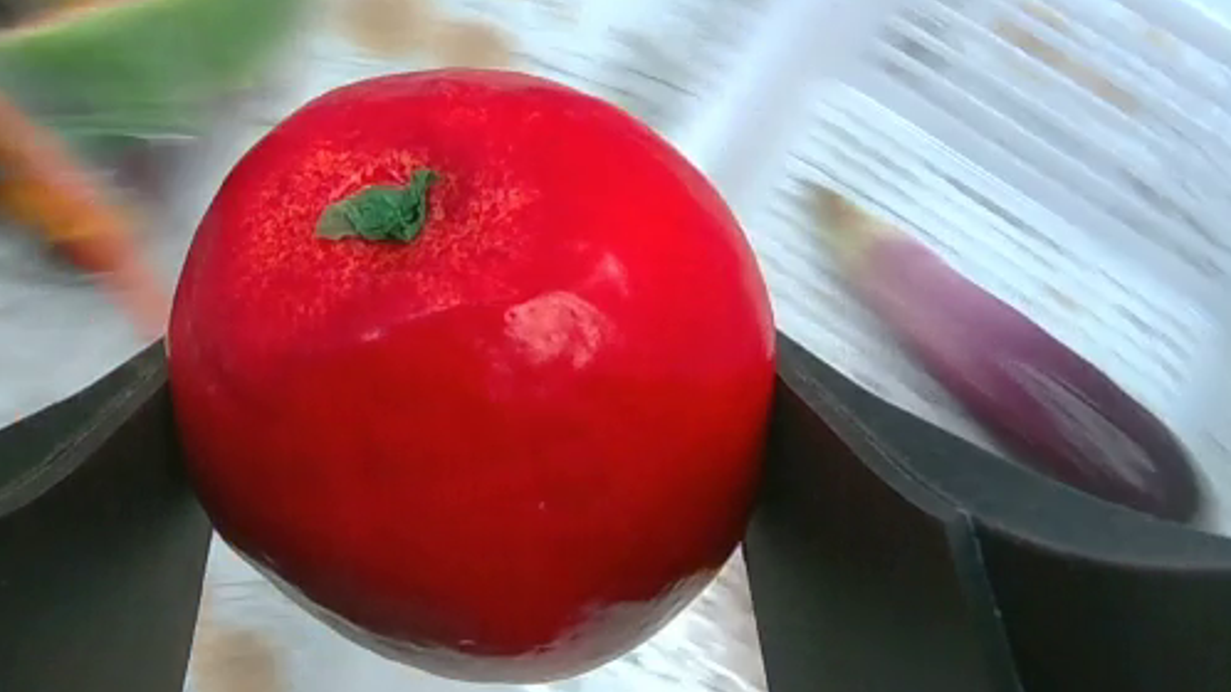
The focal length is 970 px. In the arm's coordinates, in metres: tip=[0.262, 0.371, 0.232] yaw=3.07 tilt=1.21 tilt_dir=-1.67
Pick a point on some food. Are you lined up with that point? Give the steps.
Food: pixel (475, 329)
Going straight down, the gripper lands at: (481, 340)
Gap right in the image ≈ -0.003 m
Gap up in the image ≈ -0.010 m
Image right, in the arm's axes = (cos(yaw), sin(yaw)) = (cos(3.07), sin(3.07)) = (-0.997, 0.072)
Image up, in the arm's axes = (-sin(yaw), cos(yaw)) = (-0.072, -0.997)
Move = gap right × image right + gap up × image up = -0.003 × (-0.997, 0.072) + (-0.010) × (-0.072, -0.997) = (0.004, 0.010) m
Target = tip + move = (0.262, 0.371) + (0.004, 0.010) = (0.266, 0.381) m
Length of the move = √(0.004² + 0.010²) = 0.011 m
Lined up (within 0.02 m)? 0.011 < 0.02, so yes
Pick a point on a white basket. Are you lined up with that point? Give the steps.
White basket: pixel (997, 70)
Going straight down, the gripper lands at: (481, 340)
Gap right in the image ≈ 0.236 m
Gap up in the image ≈ 0.169 m
Image right, in the arm's axes = (cos(yaw), sin(yaw)) = (cos(3.07), sin(3.07)) = (-0.997, 0.072)
Image up, in the arm's axes = (-sin(yaw), cos(yaw)) = (-0.072, -0.997)
Move = gap right × image right + gap up × image up = 0.236 × (-0.997, 0.072) + 0.169 × (-0.072, -0.997) = (-0.247, -0.152) m
Target = tip + move = (0.262, 0.371) + (-0.247, -0.152) = (0.015, 0.219) m
Length of the move = √((-0.247)² + (-0.152)²) = 0.290 m
Lined up (within 0.02 m)? 0.290 ≥ 0.02, so no
